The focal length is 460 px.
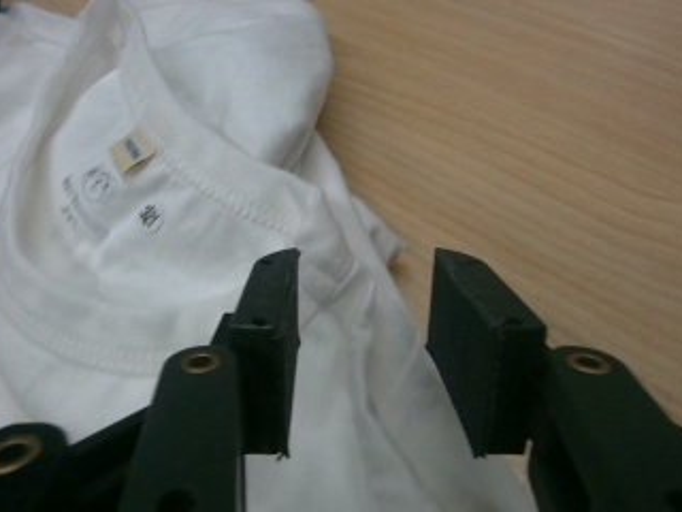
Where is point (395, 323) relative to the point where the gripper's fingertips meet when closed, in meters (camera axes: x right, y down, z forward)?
(0.010, 0.010, 0.016)

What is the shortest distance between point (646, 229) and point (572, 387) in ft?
0.39

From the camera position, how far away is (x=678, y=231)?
15.3 centimetres

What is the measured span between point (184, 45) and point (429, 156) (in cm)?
11.4

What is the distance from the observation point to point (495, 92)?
8.00 inches

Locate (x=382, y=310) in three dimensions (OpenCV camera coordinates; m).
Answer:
(0.012, 0.015, 0.132)

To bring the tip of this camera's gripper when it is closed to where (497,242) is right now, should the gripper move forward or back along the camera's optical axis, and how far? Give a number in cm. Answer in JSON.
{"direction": "forward", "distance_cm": 4.6}

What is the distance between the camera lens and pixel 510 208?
0.17 metres

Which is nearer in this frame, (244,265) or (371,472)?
(371,472)

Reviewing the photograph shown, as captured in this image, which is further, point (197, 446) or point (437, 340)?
point (437, 340)

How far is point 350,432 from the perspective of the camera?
103mm

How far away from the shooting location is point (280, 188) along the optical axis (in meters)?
0.16

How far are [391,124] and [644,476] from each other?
170 millimetres

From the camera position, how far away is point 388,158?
187 millimetres

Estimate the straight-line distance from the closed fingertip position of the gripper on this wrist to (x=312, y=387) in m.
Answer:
0.03

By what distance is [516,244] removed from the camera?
157mm

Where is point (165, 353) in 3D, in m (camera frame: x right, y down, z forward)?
(-0.053, 0.029, 0.136)

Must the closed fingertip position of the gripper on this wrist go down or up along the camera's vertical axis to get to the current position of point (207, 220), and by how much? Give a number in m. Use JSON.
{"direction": "up", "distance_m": 0.021}

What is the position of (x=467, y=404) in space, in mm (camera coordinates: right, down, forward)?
(22, 26, 83)

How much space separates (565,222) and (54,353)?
0.17m

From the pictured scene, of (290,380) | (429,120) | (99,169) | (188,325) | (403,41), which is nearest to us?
(290,380)

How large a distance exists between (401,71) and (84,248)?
15.9 cm

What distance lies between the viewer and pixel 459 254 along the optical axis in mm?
100

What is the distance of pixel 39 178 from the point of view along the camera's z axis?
0.18 meters

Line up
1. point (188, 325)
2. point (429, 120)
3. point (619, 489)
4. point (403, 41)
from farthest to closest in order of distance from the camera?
point (403, 41)
point (429, 120)
point (188, 325)
point (619, 489)

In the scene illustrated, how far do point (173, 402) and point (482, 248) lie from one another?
4.84 inches

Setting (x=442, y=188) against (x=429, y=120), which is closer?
(x=442, y=188)
